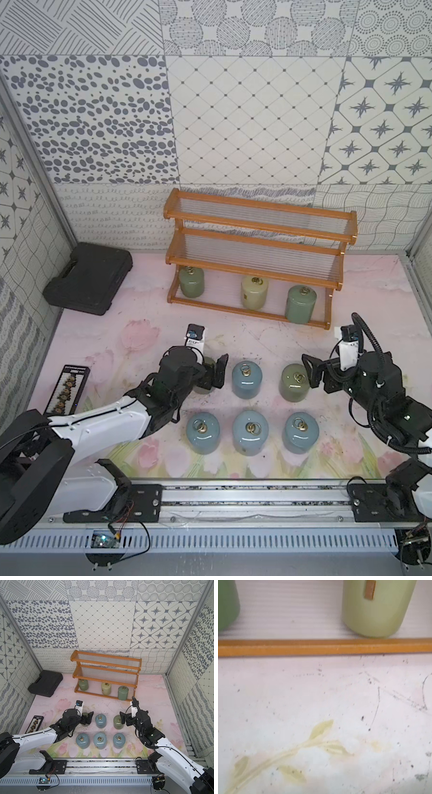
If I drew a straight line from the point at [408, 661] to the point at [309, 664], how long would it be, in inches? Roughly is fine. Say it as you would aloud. five inches
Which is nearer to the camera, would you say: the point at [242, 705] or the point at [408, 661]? the point at [242, 705]
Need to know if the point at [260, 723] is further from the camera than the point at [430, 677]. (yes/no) no
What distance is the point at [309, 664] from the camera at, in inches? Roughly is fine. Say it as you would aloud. eleven inches
